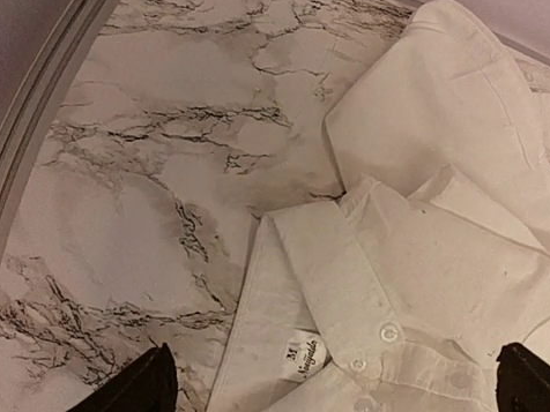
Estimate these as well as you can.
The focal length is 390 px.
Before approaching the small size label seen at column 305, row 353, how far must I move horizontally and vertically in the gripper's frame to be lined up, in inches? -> Left by 0.7in and down by 4.5in
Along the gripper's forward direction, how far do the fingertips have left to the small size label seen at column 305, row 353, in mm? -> 96mm
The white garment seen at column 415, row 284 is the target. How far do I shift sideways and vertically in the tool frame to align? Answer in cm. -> Right by 4.9cm and down by 7.1cm
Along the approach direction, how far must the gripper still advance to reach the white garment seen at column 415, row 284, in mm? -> 115mm
